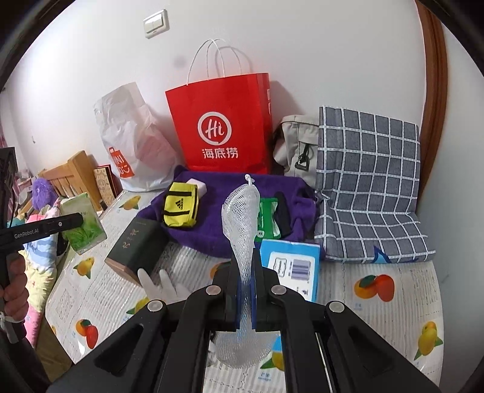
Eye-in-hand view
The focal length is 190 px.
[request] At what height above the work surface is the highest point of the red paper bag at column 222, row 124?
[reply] 26.0 cm
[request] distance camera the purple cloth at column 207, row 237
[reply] 32.3 cm
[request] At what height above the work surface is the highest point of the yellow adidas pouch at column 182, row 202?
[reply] 6.2 cm
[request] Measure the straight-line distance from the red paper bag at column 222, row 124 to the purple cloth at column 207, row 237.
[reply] 25.0 cm
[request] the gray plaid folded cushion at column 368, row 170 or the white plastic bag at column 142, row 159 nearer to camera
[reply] the gray plaid folded cushion
